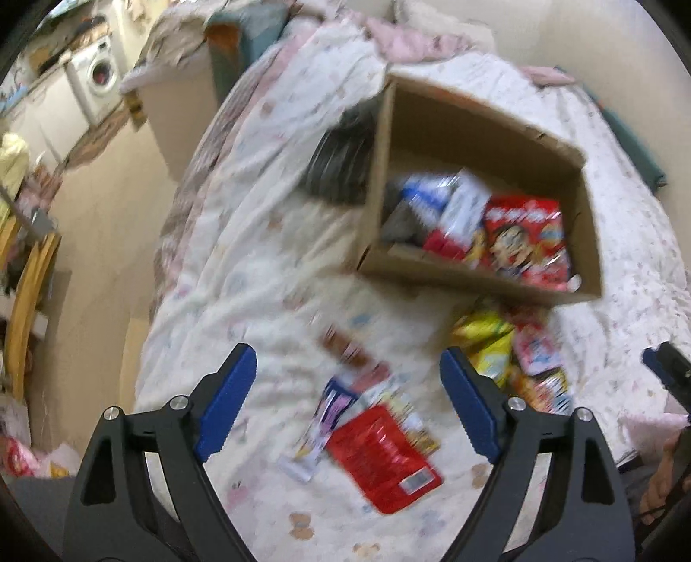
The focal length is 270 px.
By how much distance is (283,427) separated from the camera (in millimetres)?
189

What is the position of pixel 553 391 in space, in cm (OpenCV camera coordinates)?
(19.4, 10.8, 17.8)

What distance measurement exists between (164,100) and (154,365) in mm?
742

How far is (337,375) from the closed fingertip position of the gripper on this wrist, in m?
0.092

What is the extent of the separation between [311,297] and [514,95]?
879mm

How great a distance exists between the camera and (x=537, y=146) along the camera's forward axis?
9.20 inches

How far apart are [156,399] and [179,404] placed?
18.1cm

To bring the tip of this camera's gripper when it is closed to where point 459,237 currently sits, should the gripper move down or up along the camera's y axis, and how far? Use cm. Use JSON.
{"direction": "up", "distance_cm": 6.9}

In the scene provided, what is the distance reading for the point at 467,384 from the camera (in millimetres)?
81

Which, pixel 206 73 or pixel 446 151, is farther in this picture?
pixel 206 73

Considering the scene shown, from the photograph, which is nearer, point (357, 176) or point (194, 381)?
point (194, 381)

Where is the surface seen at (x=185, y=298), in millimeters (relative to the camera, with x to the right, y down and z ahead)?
(-169, 22, 242)

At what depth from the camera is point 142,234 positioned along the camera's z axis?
82.2 cm

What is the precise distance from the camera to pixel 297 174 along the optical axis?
31.1 centimetres

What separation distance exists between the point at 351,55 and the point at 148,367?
0.683m

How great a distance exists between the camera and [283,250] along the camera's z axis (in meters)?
0.271

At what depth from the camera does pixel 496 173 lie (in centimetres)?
30.9

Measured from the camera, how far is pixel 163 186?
0.928 meters

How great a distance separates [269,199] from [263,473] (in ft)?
0.915

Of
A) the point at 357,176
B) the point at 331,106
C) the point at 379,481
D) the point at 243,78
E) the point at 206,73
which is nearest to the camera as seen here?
the point at 379,481

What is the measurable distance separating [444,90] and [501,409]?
277 millimetres

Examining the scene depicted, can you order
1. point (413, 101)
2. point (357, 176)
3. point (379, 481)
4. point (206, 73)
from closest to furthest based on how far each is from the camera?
point (379, 481), point (413, 101), point (357, 176), point (206, 73)

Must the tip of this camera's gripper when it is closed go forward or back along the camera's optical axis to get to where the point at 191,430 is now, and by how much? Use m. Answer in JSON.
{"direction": "back", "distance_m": 0.072}

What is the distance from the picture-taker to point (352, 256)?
0.882 feet

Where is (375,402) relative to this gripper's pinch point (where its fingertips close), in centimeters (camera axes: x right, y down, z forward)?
(2.3, 6.8, 7.2)

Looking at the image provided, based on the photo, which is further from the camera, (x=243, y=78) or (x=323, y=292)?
(x=243, y=78)

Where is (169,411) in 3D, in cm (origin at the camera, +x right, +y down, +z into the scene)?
(-5.5, 4.1, 6.0)
